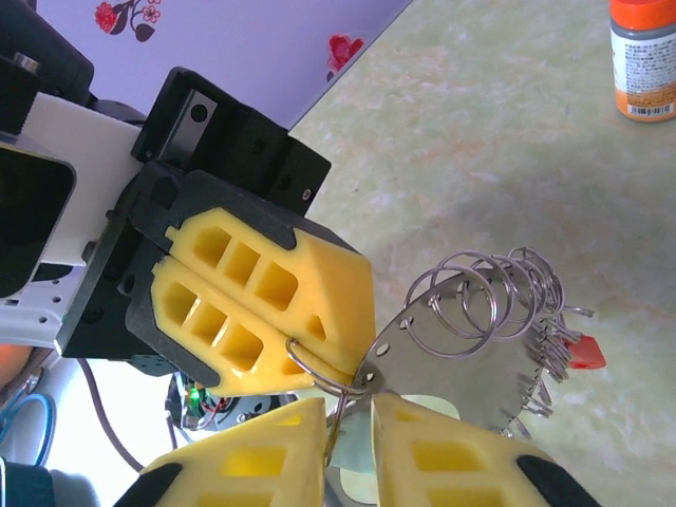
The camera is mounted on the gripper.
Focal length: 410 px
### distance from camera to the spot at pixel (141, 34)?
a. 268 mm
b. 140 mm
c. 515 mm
c

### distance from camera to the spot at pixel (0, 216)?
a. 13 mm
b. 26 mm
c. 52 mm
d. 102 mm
d

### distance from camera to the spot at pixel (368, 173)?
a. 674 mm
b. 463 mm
b

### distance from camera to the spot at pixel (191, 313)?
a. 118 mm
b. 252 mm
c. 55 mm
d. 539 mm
a

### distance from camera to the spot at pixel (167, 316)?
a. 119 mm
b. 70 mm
a

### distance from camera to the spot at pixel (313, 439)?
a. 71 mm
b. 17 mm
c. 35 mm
a

